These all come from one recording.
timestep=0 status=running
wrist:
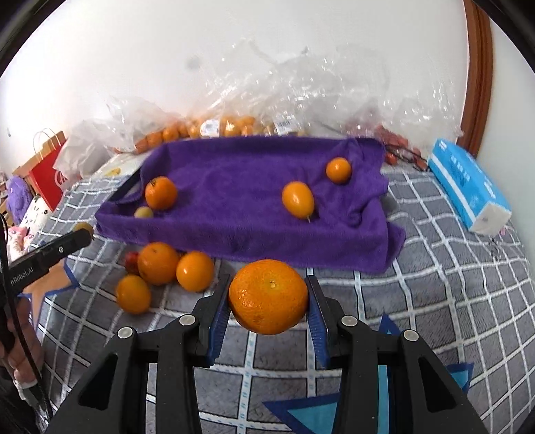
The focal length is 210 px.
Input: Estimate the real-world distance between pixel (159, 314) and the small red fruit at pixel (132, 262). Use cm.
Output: Approximately 6.0 centimeters
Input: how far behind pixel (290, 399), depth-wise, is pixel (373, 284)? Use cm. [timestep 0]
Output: Approximately 6.4 centimeters
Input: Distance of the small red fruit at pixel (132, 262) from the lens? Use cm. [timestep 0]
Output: Approximately 17.1 centimeters
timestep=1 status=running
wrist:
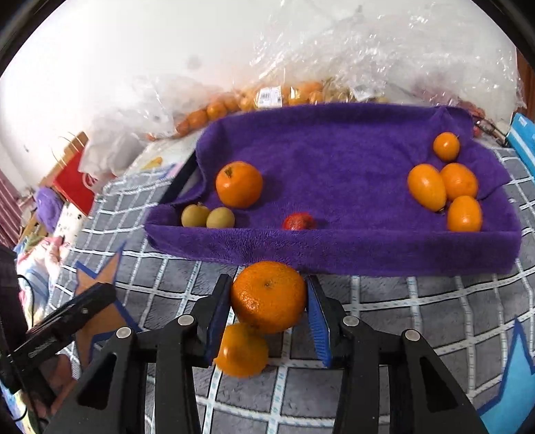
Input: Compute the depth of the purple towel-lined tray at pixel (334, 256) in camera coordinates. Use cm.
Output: Approximately 12.3 centimeters
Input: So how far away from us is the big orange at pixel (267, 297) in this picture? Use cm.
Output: Approximately 9.7 centimeters
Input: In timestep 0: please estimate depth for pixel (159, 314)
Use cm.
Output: Approximately 15.0 centimeters
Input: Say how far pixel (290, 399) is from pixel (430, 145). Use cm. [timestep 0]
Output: Approximately 48.5 centimeters
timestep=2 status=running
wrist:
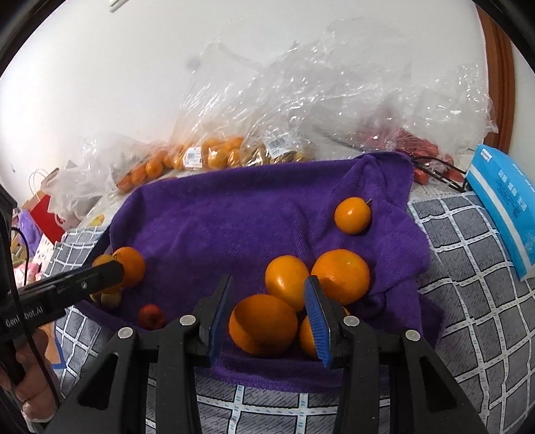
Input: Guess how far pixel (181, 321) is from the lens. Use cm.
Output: Approximately 7.2 centimeters
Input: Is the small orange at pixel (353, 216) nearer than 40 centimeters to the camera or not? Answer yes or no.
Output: Yes
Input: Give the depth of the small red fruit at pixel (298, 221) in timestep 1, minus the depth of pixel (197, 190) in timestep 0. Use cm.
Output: -12.8 centimeters
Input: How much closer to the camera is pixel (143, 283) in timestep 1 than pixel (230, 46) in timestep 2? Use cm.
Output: 12.3 centimeters
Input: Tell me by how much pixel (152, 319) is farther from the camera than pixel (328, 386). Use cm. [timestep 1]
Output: Approximately 5.4 centimeters
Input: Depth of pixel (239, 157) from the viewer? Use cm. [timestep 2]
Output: Approximately 32.6 centimeters
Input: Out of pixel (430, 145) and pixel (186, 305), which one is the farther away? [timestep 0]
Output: Pixel (430, 145)
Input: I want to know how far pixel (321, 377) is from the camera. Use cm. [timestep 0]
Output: Approximately 10.6 centimeters
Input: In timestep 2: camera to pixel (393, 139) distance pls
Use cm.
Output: Approximately 22.7 centimeters
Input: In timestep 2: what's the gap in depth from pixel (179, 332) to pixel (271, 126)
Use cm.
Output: Approximately 21.7 centimeters
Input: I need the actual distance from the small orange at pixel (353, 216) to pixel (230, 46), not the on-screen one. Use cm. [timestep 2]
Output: Approximately 37.0 centimeters
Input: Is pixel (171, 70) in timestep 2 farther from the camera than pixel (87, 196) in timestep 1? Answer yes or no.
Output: No
